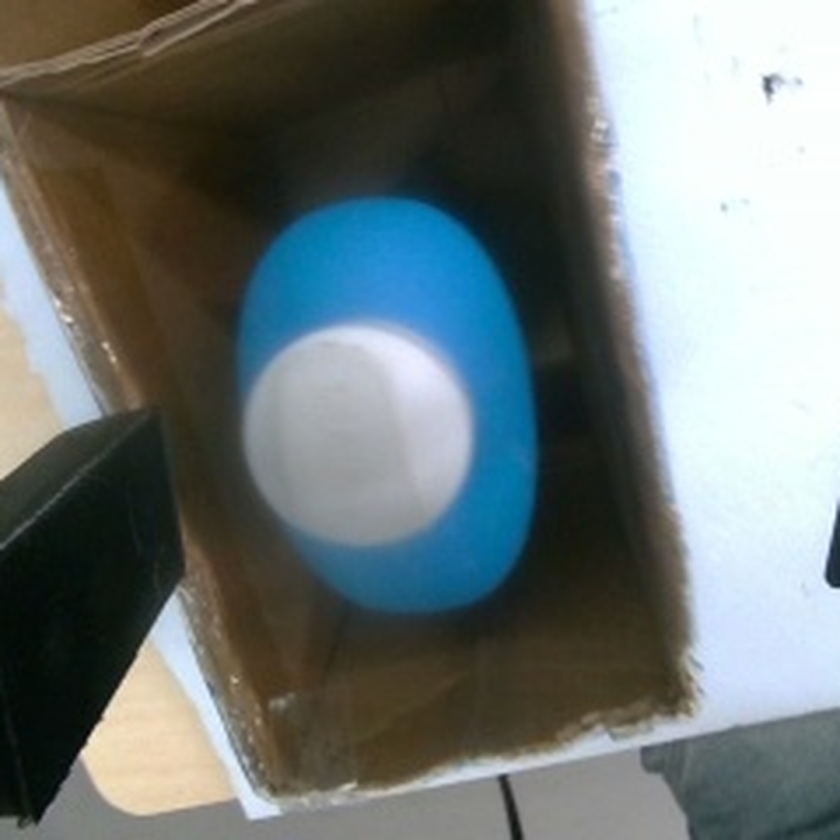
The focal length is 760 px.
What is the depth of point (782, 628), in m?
0.319
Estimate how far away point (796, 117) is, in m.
0.266
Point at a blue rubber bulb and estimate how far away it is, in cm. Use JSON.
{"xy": [341, 414], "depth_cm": 10.6}
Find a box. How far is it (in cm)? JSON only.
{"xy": [134, 190], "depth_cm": 16.5}
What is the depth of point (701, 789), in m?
0.451
